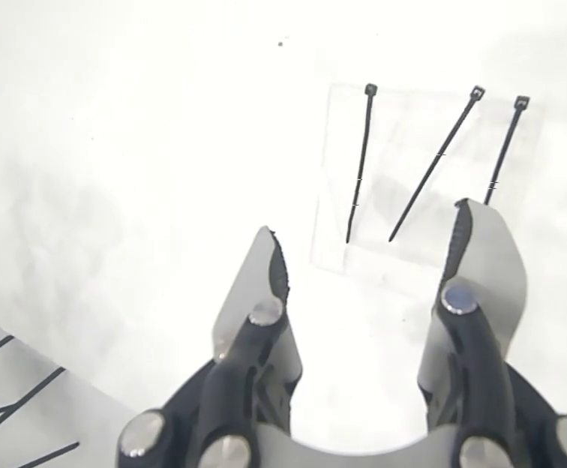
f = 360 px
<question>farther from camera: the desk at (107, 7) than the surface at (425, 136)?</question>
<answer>yes</answer>
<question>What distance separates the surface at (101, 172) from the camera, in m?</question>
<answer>approximately 0.336 m</answer>
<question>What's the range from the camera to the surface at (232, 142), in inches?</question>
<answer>approximately 9.7 in</answer>
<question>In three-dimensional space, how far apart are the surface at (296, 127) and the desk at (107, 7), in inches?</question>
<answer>approximately 7.1 in</answer>
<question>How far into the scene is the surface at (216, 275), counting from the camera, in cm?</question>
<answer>approximately 28.5 cm</answer>
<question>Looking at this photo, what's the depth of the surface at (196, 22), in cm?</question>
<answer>approximately 24.0 cm</answer>
